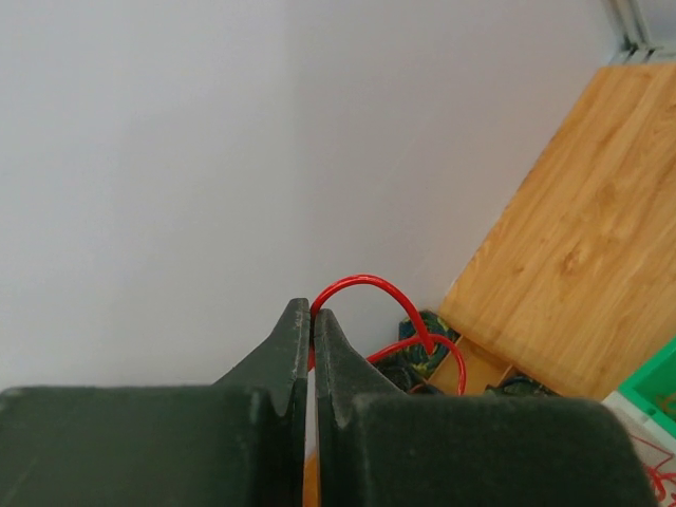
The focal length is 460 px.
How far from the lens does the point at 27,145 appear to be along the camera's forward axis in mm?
408

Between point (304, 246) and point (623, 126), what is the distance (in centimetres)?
52.8

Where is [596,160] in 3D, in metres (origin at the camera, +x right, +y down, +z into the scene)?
(0.394, -0.143, 0.713)

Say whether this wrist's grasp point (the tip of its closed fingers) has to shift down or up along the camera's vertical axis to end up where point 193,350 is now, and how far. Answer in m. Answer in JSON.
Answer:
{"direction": "down", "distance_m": 0.099}

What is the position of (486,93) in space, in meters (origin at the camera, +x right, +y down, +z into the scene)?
(0.220, -0.238, 0.689)

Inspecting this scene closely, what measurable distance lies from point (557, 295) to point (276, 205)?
40.4cm

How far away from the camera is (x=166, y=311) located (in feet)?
1.710

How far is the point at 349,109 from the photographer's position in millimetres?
576

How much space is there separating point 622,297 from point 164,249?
0.560m

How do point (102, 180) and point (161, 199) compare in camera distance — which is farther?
point (161, 199)

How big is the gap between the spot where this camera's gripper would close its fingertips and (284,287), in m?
0.453

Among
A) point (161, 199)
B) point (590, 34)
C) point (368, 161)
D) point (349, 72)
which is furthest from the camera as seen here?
point (590, 34)

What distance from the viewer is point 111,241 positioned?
469 millimetres

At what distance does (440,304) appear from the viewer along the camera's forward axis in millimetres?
759

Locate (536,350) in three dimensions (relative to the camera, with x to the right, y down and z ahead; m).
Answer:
(0.264, 0.129, 0.619)

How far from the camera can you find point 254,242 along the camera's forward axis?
556mm

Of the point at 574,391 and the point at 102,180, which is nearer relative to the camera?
the point at 102,180

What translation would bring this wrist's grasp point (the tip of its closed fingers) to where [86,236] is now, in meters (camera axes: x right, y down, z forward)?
(-0.251, -0.038, 0.306)

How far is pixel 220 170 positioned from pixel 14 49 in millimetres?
215

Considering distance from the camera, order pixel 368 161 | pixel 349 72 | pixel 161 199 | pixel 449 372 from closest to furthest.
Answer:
pixel 161 199
pixel 349 72
pixel 368 161
pixel 449 372

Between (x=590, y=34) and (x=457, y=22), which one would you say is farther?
(x=590, y=34)

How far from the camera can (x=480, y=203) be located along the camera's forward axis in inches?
29.35

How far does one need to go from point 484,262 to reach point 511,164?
0.167 meters

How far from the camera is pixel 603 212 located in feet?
2.167

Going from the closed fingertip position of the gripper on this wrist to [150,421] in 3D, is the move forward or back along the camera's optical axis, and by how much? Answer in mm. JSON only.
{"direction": "back", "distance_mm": 117}

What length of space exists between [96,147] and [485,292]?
0.568 m

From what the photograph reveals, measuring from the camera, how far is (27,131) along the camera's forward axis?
0.406 meters
